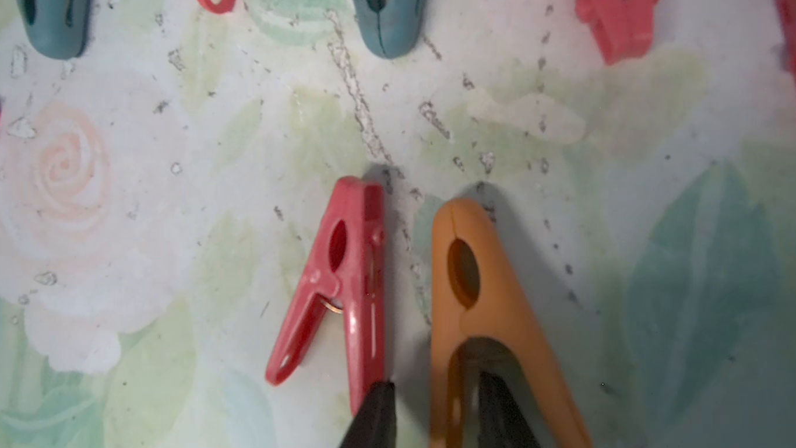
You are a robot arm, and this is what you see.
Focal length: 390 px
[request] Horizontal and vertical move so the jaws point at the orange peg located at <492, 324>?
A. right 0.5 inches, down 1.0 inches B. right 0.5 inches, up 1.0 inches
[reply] B. right 0.5 inches, up 1.0 inches
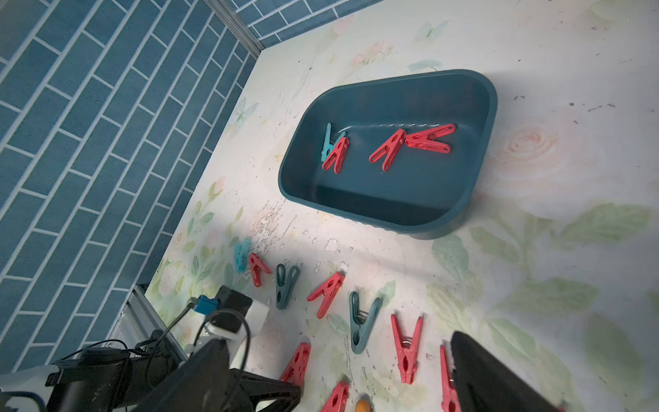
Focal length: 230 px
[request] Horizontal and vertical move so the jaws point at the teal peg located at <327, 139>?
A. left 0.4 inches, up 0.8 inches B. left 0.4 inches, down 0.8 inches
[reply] A. left 0.4 inches, up 0.8 inches
